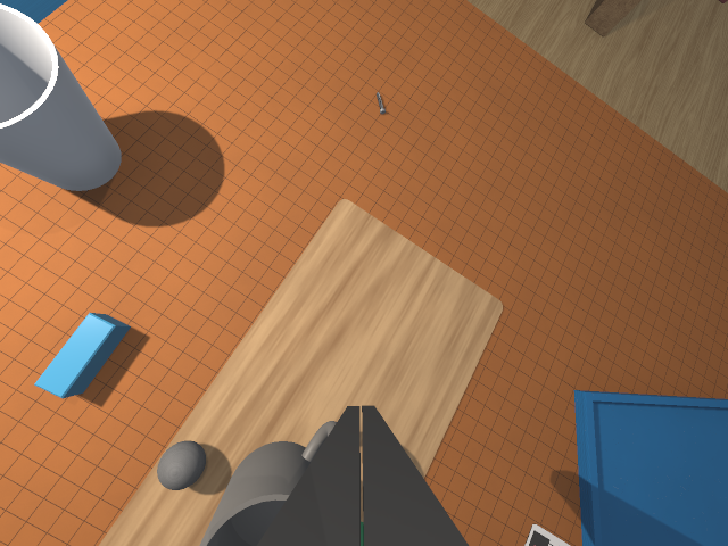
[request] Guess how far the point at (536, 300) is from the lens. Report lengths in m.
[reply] 0.344 meters
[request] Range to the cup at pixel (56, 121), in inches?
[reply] 8.0 inches
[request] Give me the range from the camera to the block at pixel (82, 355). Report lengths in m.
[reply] 0.232 meters
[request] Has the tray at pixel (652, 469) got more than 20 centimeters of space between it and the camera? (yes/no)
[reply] yes
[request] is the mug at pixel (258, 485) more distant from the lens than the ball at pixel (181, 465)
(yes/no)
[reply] no
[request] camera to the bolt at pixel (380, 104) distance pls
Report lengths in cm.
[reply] 34.6 centimeters
